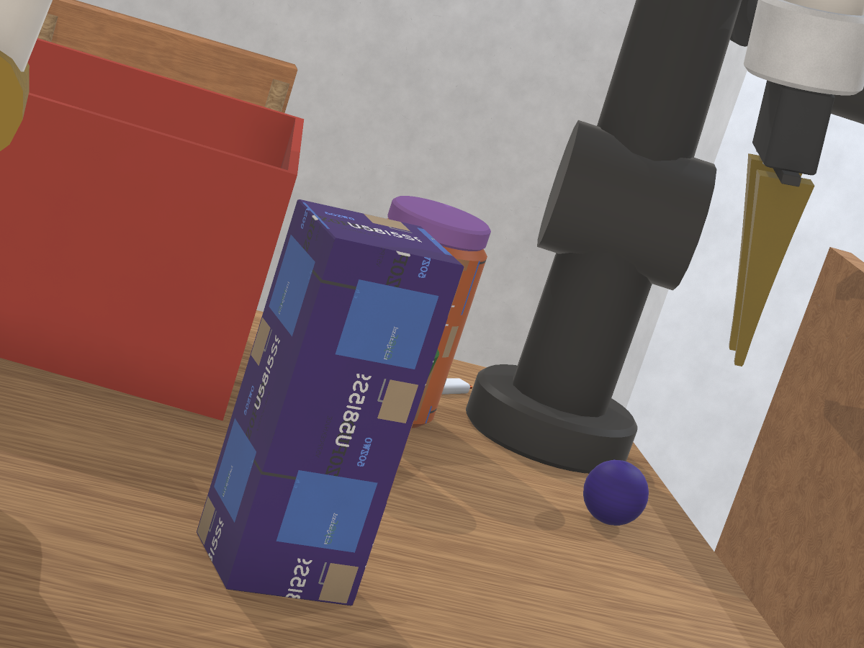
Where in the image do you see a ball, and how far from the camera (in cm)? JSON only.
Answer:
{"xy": [615, 492], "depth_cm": 130.5}

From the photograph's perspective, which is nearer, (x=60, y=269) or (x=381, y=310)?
(x=381, y=310)

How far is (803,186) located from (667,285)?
271mm

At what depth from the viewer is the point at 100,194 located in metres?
1.242

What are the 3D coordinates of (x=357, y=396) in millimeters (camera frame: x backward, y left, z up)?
(-1025, 39, -37)

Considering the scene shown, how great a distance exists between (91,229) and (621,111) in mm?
390

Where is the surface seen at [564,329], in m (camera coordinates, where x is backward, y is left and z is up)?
(-1.411, -0.094, -0.004)

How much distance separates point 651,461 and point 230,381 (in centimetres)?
143.1

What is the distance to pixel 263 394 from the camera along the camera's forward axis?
3.417ft

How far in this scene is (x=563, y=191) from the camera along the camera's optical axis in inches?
54.04

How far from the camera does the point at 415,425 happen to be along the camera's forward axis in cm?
139.1

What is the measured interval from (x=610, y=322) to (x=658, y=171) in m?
0.113

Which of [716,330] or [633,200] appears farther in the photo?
[716,330]

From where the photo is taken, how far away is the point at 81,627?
3.108 feet

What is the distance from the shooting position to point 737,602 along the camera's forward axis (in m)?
1.264

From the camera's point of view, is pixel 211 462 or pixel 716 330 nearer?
pixel 211 462

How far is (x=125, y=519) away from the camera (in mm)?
1086

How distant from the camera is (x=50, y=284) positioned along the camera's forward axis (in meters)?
1.257
